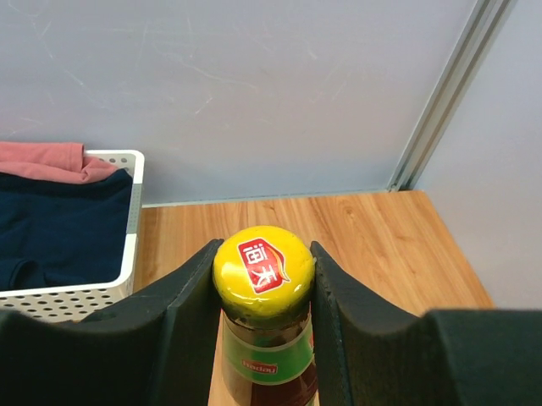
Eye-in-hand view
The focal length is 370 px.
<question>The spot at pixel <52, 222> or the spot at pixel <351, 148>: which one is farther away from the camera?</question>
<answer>The spot at pixel <351, 148></answer>
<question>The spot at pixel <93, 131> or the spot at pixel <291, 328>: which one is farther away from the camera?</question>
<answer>The spot at pixel <93, 131></answer>
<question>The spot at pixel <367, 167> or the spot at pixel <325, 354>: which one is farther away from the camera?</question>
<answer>The spot at pixel <367, 167></answer>
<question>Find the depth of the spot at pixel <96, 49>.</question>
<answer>Approx. 414 mm</answer>
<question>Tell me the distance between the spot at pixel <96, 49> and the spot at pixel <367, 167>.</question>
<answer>Approx. 448 mm</answer>
